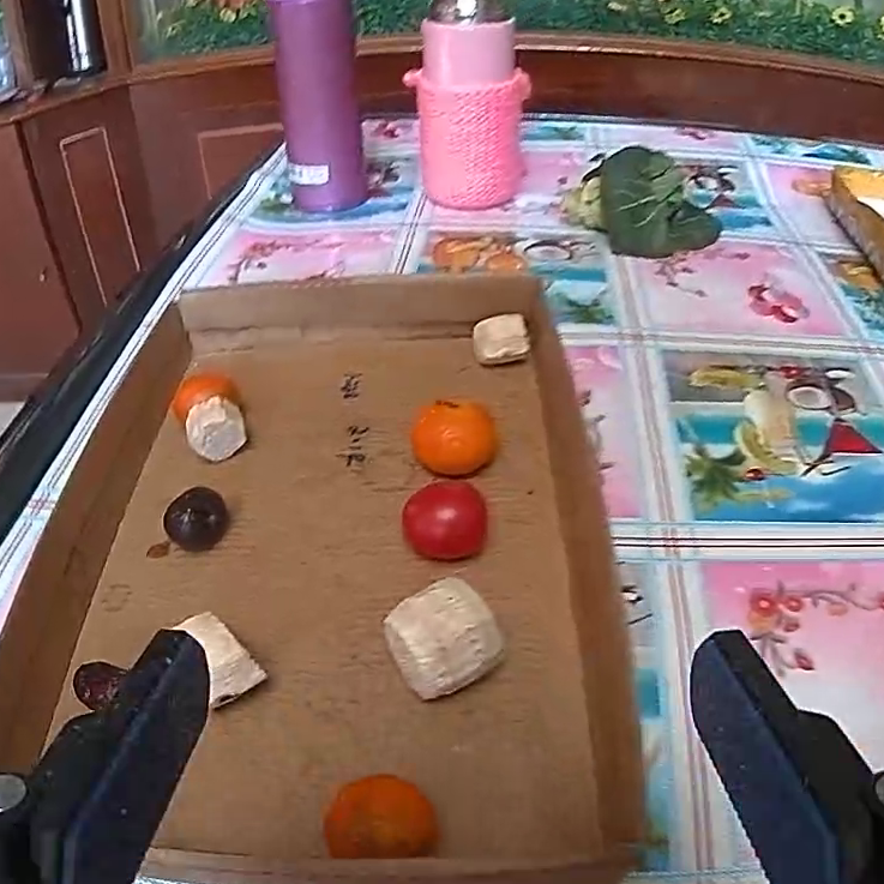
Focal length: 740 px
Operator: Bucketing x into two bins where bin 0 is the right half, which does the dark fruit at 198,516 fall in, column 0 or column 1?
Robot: column 1
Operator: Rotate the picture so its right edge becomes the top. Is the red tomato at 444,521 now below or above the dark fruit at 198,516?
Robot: above
